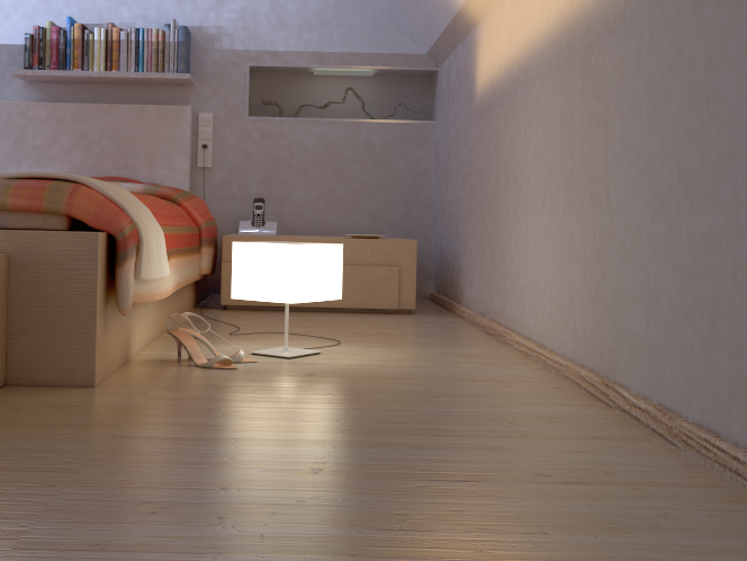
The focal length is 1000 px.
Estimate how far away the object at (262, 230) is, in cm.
512.1
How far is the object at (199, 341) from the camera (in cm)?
271.1
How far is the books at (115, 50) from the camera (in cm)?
522.8
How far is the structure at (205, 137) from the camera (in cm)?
533.4
